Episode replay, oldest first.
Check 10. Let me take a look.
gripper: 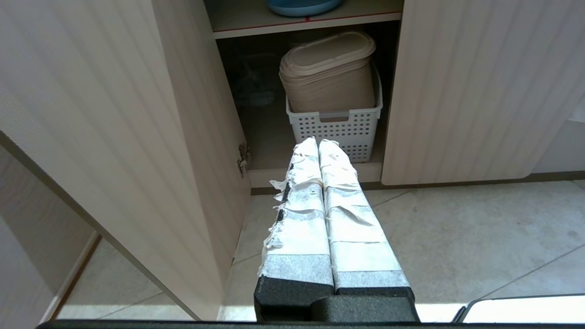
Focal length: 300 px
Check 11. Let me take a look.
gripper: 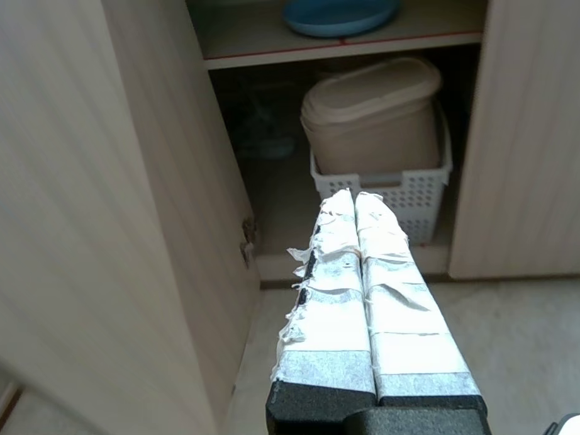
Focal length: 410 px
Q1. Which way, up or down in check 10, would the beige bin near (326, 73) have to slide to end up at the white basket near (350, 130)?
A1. down

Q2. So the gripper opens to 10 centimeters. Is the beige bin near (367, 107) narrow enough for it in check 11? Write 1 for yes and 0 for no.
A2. 0

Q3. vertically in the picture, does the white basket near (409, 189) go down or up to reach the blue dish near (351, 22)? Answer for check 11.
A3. up

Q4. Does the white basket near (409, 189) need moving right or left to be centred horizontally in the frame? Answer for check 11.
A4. left

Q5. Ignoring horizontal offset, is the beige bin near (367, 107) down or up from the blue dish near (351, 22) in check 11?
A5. down

